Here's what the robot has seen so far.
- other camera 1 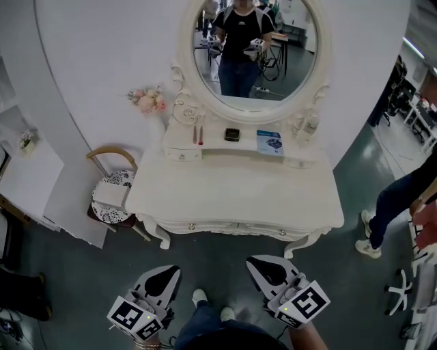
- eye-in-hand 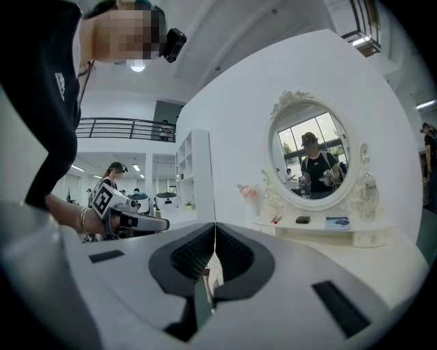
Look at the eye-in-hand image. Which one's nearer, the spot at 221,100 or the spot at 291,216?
The spot at 291,216.

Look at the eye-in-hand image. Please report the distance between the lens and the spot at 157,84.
325.9 cm.

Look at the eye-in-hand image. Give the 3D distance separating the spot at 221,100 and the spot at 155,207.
271.0 cm.

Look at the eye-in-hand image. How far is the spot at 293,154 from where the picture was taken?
55.6 cm.

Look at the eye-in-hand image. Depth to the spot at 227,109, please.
107.7 cm.

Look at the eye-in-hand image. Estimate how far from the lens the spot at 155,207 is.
233.6 cm.

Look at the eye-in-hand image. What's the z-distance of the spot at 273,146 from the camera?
64.7 cm.

